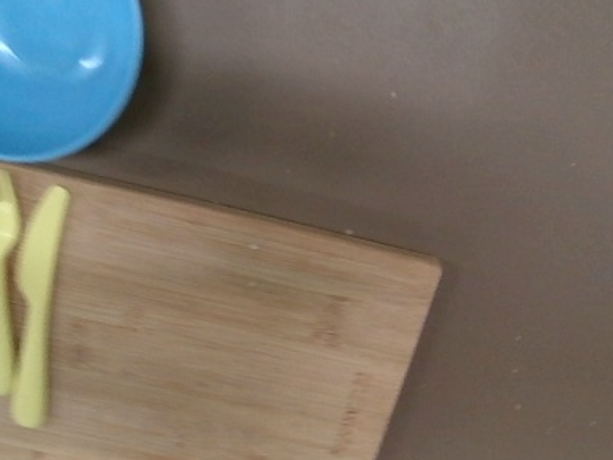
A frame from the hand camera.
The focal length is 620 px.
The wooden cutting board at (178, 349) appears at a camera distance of 40 cm.
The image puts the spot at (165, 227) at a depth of 37 cm.
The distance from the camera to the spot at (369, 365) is 40 cm.
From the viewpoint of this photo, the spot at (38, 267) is 37 cm away.
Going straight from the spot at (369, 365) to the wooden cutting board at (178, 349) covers 13 cm.
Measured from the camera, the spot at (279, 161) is 37 cm away.
